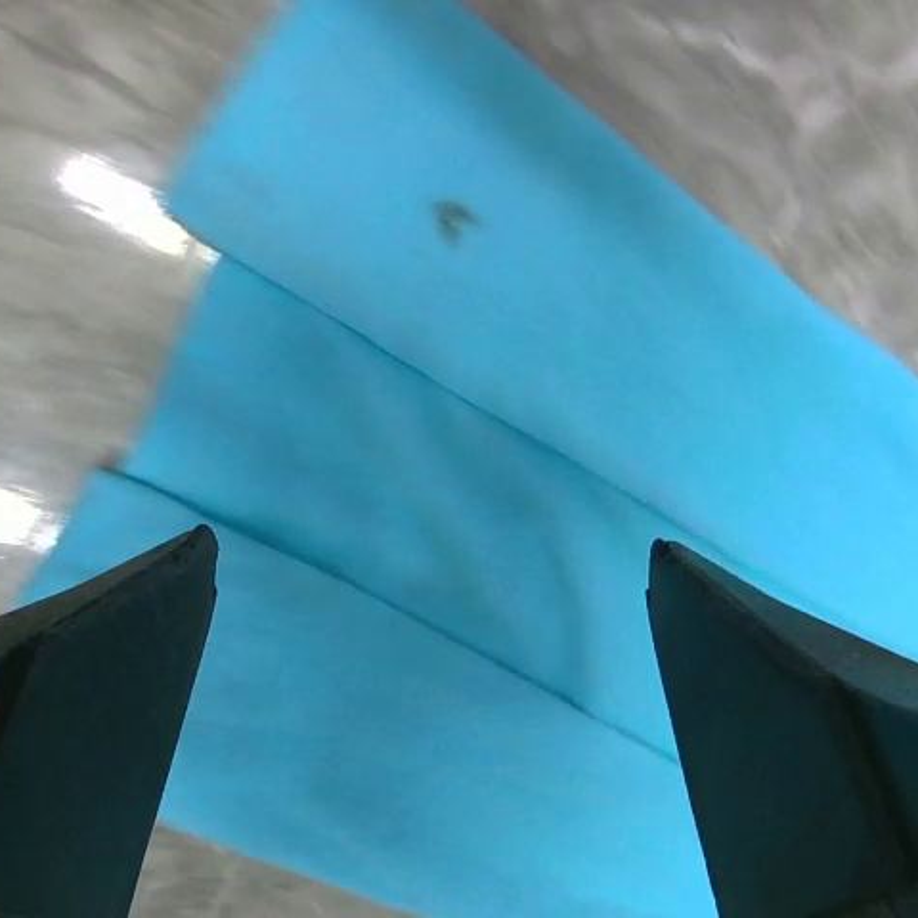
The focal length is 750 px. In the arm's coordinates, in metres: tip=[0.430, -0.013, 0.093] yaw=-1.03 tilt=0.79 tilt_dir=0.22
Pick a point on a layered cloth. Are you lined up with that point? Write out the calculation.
Layered cloth: pixel (616, 326)
Spot straight below the gripper: (361, 488)
Error right in the picture ≈ 0.081 m
Error up in the picture ≈ 0.049 m
Picture right, in the arm's axes = (cos(yaw), sin(yaw)) = (cos(-1.03), sin(-1.03)) = (0.515, -0.857)
Picture up, in the arm's axes = (-sin(yaw), cos(yaw)) = (0.857, 0.515)
Move = error right * picture right + error up * picture up = 0.081 * (0.515, -0.857) + 0.049 * (0.857, 0.515) = (0.084, -0.044) m
Goal = tip + move = (0.430, -0.013) + (0.084, -0.044) = (0.514, -0.057) m
Distance to move = sqrt(0.084^2 + (-0.044)^2) = 0.095 m
Lined up (within 0.02 m)? 0.095 >= 0.02, so no
